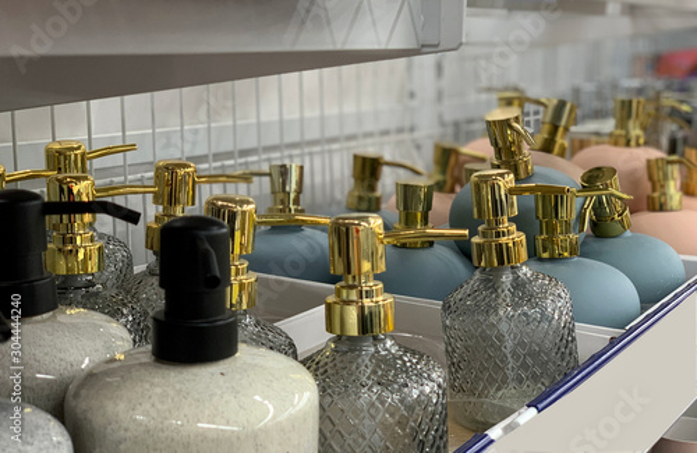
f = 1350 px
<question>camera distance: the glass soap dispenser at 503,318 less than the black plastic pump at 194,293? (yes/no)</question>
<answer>no</answer>
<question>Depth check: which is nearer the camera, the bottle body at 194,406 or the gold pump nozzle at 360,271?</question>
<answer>the bottle body</answer>
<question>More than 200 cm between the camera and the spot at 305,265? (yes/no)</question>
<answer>no</answer>
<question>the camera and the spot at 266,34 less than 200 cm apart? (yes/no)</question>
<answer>yes</answer>
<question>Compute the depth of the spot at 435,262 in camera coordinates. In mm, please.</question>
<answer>985 mm</answer>
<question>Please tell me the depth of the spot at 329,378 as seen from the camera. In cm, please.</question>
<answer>72.4 cm</answer>
